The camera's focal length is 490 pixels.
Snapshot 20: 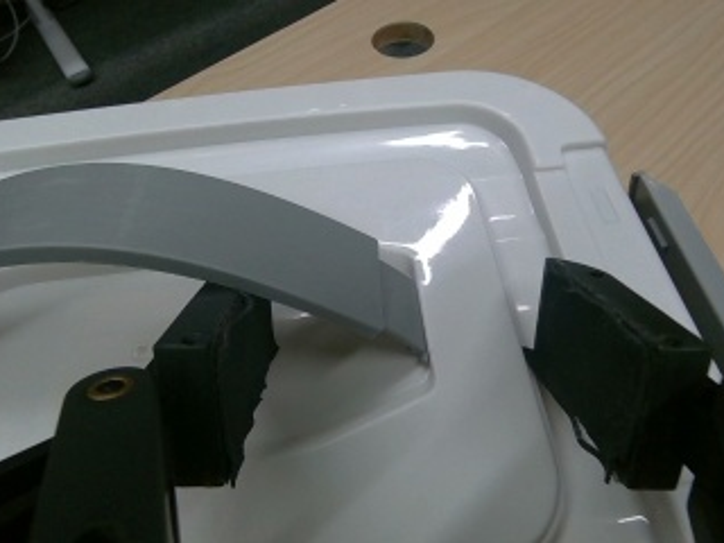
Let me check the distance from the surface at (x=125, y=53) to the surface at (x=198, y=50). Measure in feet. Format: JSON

{"value_ft": 0.8}

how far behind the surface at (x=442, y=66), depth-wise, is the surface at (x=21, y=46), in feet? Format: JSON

{"value_ft": 4.0}

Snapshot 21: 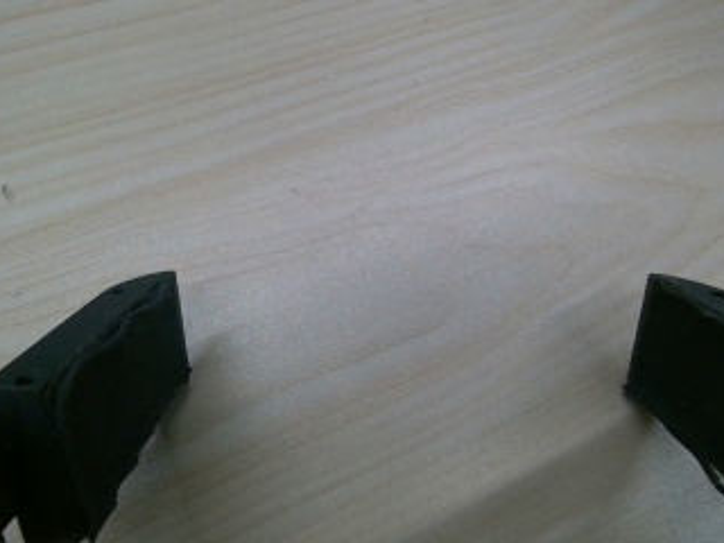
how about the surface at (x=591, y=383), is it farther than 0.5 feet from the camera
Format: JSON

{"value": false}

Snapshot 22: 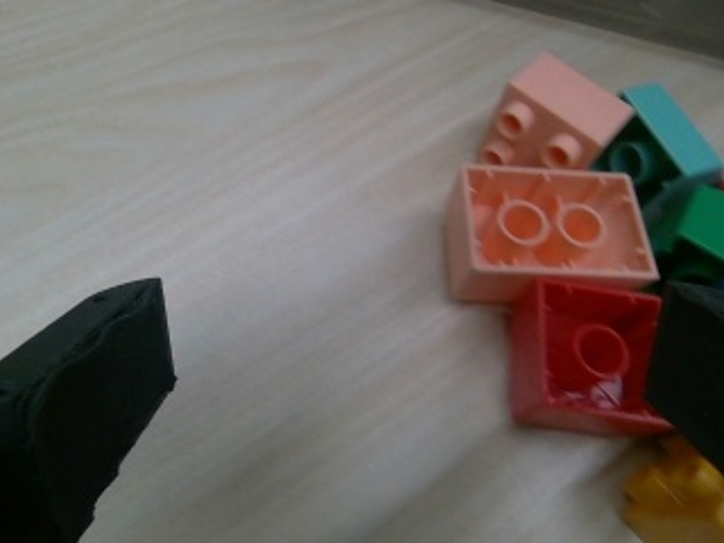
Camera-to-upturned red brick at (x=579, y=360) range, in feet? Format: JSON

{"value_ft": 0.4}

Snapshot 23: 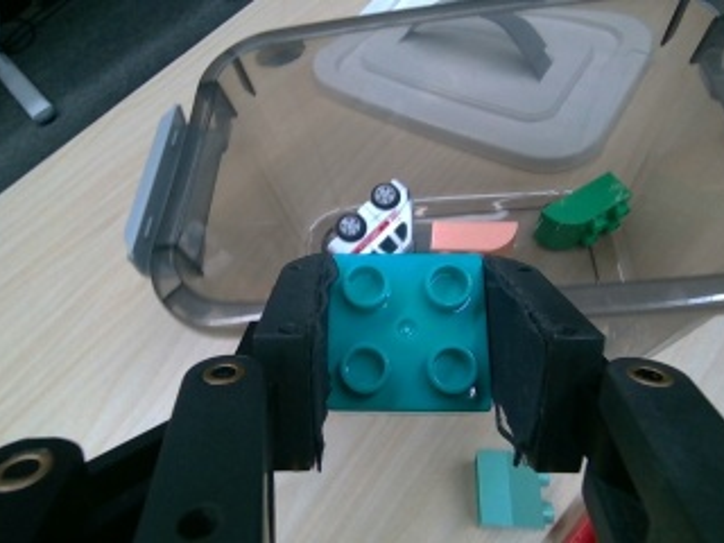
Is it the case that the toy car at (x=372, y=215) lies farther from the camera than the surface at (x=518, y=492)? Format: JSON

{"value": true}

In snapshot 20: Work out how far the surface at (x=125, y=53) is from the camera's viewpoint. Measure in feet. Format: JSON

{"value_ft": 5.0}

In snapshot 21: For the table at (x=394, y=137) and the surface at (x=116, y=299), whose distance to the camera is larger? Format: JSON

{"value": "table at (x=394, y=137)"}

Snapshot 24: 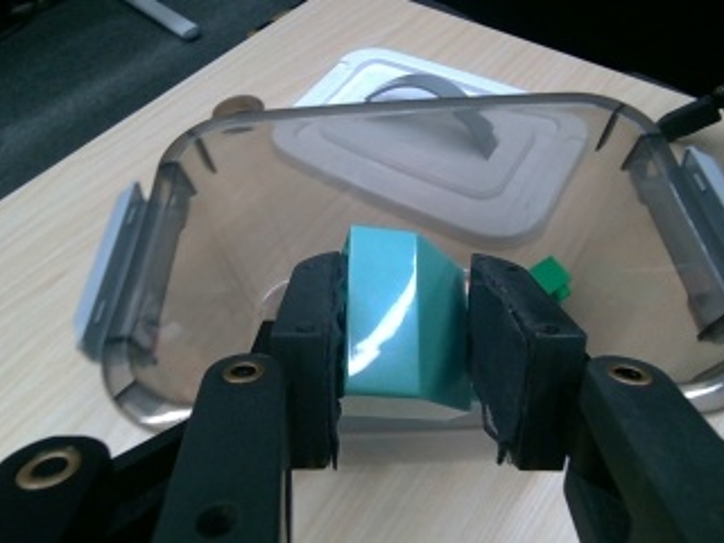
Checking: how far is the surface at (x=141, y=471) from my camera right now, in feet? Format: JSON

{"value_ft": 0.2}

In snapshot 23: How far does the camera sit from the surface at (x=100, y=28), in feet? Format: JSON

{"value_ft": 5.7}

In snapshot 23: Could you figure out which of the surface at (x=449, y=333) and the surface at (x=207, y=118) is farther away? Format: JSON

{"value": "surface at (x=207, y=118)"}

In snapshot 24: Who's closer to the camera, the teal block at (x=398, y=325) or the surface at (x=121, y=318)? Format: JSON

{"value": "teal block at (x=398, y=325)"}

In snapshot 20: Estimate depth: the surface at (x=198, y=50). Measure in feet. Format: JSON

{"value_ft": 4.9}

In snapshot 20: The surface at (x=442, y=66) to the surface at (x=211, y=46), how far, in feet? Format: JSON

{"value_ft": 4.5}

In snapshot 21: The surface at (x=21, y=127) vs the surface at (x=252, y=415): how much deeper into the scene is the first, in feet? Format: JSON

{"value_ft": 0.1}

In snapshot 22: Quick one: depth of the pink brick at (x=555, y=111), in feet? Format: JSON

{"value_ft": 0.4}

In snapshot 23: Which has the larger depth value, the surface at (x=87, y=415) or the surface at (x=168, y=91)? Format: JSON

{"value": "surface at (x=168, y=91)"}

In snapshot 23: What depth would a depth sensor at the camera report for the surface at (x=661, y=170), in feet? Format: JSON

{"value_ft": 0.8}

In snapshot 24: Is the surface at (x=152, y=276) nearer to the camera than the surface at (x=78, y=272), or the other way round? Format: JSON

{"value": "surface at (x=152, y=276)"}

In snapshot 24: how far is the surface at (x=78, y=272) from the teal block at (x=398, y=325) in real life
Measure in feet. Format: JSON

{"value_ft": 1.2}

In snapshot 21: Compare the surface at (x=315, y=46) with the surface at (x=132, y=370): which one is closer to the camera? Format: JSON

{"value": "surface at (x=132, y=370)"}

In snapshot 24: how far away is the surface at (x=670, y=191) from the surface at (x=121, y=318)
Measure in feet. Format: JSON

{"value_ft": 0.8}

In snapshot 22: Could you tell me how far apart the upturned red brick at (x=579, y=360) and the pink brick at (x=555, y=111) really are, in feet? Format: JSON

{"value_ft": 0.2}

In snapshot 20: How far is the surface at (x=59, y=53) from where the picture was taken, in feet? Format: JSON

{"value_ft": 4.9}

